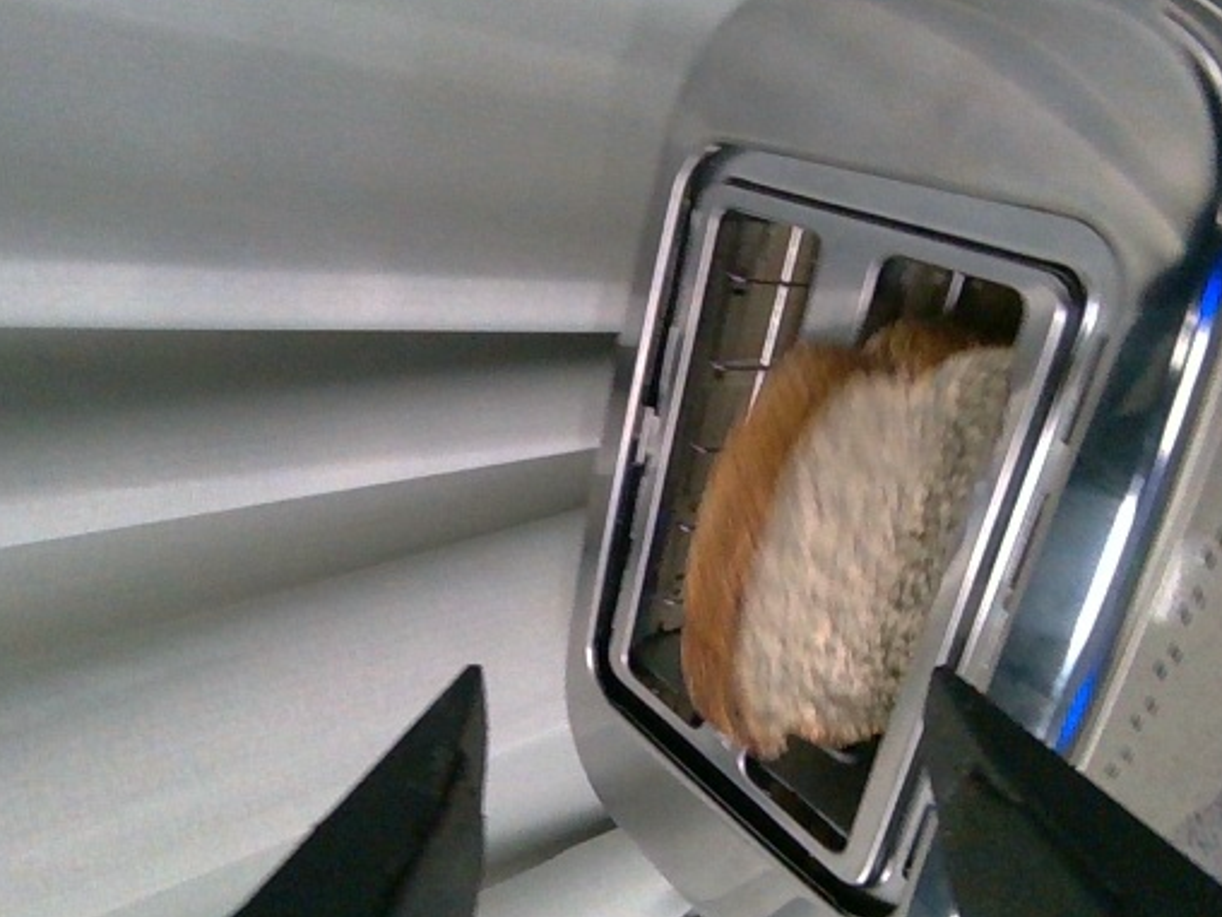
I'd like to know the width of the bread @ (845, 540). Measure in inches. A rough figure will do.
2 in

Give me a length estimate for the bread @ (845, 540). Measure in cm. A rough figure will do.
11 cm

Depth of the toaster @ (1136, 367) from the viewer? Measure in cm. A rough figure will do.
17 cm

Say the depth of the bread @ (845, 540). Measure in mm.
203 mm

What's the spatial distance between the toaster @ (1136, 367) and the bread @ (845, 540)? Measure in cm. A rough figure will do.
6 cm

